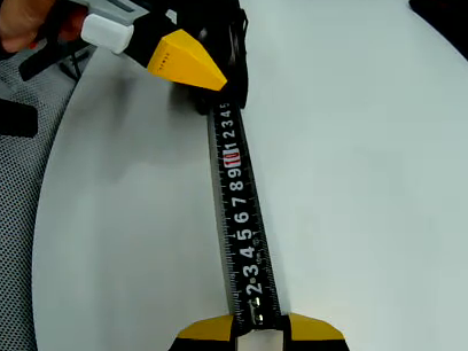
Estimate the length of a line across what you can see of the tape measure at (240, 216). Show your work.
Real size ≈ 2.4 cm
Opposite edges: (218, 221), (261, 213)
Apparent size = sqrt((261 - 218)^2 + (221 - 213)^2) = 44 px
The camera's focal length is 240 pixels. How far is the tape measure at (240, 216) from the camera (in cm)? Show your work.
Distance from the camera = focal length * real size / apparent size = 240 * 2.4 / 44 = 13.1 cm
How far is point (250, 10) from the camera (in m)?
0.26
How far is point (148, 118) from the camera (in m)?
0.19
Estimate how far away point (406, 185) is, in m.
0.15
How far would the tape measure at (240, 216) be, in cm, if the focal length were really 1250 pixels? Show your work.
Distance from the camera = focal length * real size / apparent size = 1250 * 2.4 / 44 = 68.2 cm
